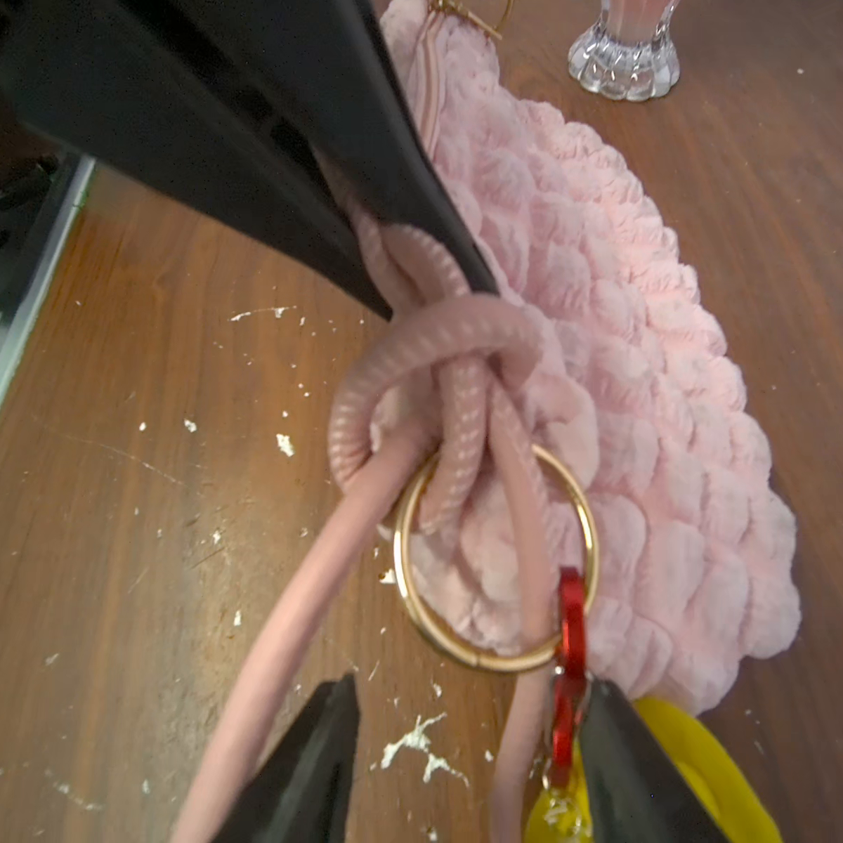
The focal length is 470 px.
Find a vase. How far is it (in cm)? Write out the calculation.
Pixel: (621, 57)
Endpoints: (569, 50), (675, 50)
Size in pixels = 675 - 569 = 106 px
Actual size ≈ 9.1 cm
Distance = focal length · actual size / size in pixels = 470 · 9.1 / 106 = 40.3 cm
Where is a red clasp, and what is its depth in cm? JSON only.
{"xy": [569, 686], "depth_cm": 8.9}
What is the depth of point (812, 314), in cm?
30.3
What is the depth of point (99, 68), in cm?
6.5
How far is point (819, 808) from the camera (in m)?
0.17
